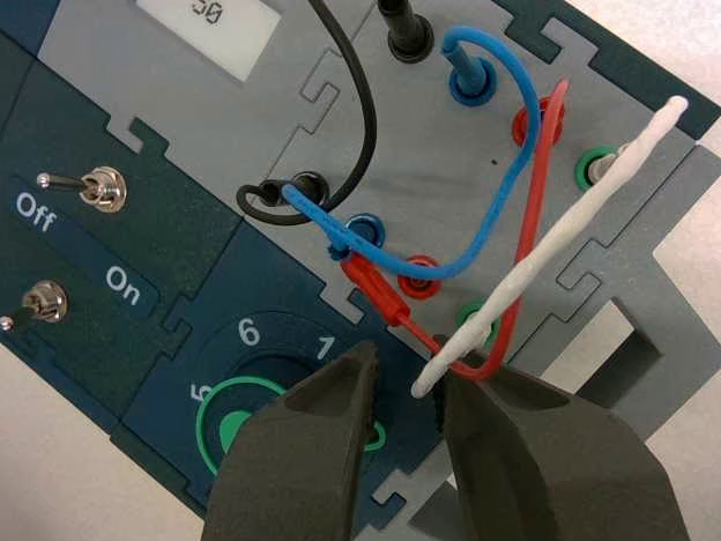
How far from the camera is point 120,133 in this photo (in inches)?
7.26

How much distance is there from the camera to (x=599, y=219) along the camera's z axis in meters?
0.148

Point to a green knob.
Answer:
(237, 429)

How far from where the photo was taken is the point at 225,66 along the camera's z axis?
170 mm

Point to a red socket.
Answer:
[521,124]

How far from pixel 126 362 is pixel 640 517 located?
18.8 centimetres

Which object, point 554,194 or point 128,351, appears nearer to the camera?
point 554,194

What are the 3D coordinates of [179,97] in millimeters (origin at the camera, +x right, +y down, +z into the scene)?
(-64, -62, 176)

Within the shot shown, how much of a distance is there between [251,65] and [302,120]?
0.026 meters

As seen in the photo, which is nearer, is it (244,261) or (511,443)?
(511,443)

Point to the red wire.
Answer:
(535,212)

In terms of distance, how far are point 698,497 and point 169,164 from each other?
28.0 centimetres

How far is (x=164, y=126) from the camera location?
179mm

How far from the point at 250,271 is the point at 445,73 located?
9.5 cm

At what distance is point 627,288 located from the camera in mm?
150

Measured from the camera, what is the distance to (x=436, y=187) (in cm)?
15.8

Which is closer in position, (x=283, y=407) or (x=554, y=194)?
(x=283, y=407)

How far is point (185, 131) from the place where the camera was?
17.8 centimetres

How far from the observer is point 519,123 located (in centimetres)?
14.5

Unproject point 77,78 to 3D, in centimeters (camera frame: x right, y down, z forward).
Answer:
(-10.6, -7.2, 18.5)
